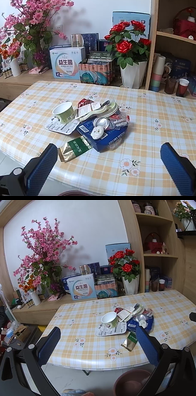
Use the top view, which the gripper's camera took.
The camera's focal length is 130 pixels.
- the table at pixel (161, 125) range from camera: 48 centimetres
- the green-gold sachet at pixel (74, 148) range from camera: 39 centimetres
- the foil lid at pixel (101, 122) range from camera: 43 centimetres
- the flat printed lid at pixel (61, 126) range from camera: 48 centimetres
